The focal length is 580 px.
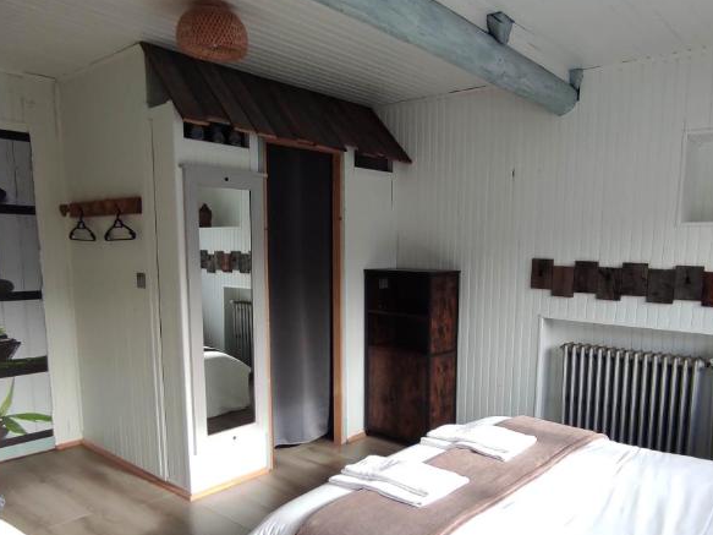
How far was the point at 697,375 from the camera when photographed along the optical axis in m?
2.96

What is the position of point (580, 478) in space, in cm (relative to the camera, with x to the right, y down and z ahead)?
(86, 81, 209)

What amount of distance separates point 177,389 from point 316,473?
1.00 metres

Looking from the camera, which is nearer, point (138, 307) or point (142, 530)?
point (142, 530)

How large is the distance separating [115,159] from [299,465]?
213 centimetres

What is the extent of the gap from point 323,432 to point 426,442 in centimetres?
175

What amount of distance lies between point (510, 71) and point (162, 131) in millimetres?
1791

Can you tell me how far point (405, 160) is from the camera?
4.20 m

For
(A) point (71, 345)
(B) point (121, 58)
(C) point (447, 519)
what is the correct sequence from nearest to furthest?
(C) point (447, 519)
(B) point (121, 58)
(A) point (71, 345)

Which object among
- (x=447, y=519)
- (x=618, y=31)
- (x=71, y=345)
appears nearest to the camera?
(x=447, y=519)

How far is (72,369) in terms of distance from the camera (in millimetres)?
4034

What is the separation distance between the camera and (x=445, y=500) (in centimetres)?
187

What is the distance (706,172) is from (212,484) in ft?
10.8

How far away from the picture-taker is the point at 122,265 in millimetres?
3545

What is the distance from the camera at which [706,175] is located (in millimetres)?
3172

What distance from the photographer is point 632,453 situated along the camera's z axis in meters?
2.34

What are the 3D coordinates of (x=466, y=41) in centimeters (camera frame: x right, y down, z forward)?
(49, -97, 266)

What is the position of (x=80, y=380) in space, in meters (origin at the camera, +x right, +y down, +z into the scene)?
(-1.86, 0.79, 4.04)

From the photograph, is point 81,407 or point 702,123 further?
point 81,407

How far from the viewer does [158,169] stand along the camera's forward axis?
3231 millimetres

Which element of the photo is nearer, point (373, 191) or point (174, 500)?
point (174, 500)

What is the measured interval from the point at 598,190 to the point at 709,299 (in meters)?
0.86

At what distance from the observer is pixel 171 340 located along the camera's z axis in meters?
3.24
